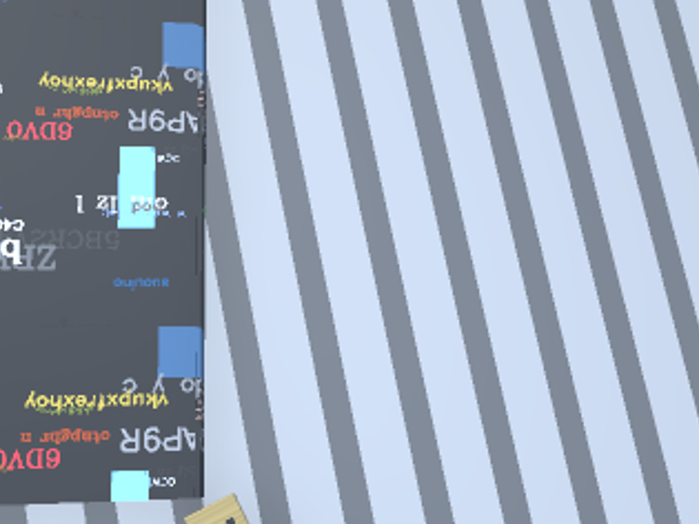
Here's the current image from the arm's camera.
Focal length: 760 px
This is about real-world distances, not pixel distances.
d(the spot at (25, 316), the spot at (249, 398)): 5 cm
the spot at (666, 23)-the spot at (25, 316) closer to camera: The spot at (25, 316)
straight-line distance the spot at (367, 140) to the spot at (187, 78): 5 cm
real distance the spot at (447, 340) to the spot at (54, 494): 10 cm
